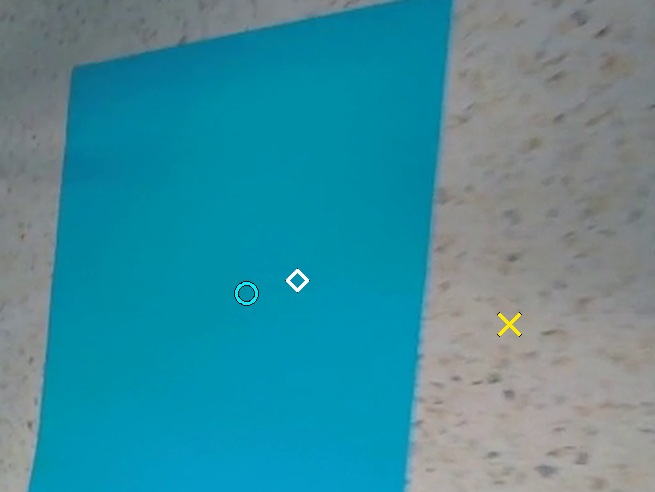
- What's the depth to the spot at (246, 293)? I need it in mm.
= 245
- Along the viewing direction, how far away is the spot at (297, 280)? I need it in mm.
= 230
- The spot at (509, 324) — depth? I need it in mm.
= 183
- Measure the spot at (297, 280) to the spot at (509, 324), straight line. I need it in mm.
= 75
